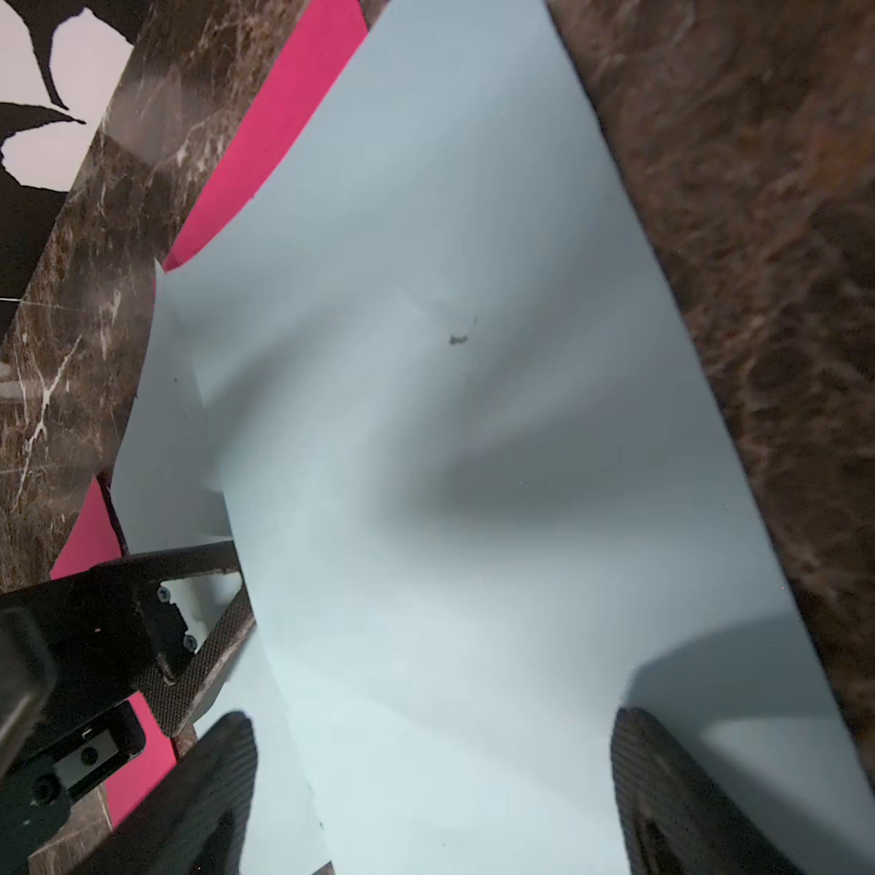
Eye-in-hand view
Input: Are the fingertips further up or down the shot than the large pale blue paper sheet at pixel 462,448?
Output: down
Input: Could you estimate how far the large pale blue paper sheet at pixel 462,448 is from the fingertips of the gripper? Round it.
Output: 2 inches
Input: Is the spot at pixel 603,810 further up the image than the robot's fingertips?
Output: no
